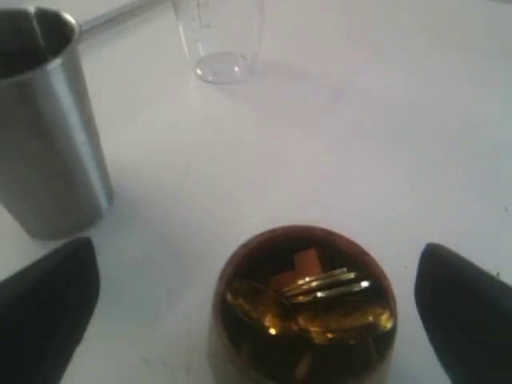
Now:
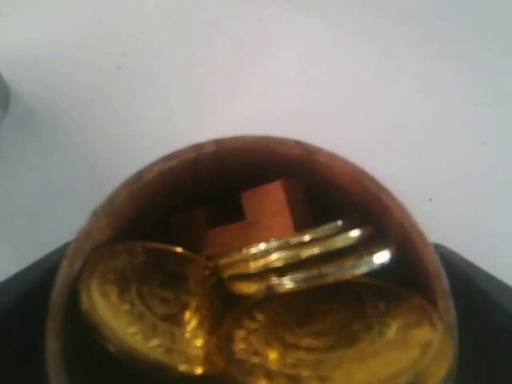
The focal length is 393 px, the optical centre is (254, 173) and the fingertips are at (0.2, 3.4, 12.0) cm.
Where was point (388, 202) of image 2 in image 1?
[368, 260]
